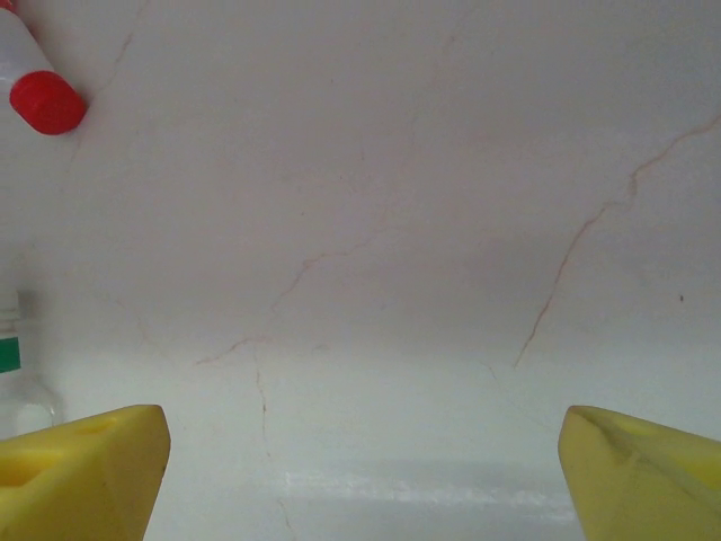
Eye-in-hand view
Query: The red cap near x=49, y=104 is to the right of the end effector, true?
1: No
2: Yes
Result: 1: No
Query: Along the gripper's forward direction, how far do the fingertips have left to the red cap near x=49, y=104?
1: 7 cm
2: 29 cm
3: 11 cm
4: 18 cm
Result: 4: 18 cm
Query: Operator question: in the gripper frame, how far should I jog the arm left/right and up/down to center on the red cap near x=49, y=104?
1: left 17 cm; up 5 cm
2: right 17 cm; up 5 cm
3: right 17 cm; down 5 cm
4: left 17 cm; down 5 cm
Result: 1: left 17 cm; up 5 cm
